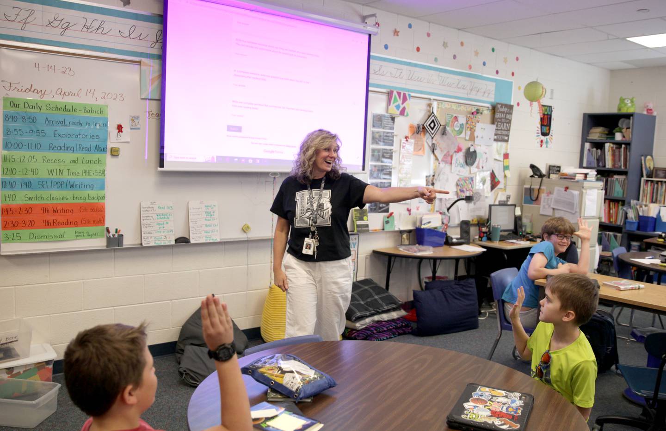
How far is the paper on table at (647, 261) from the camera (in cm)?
434.8
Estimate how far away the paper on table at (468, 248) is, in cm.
515.6
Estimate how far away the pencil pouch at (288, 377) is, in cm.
166.9
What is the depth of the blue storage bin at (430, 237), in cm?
514.8
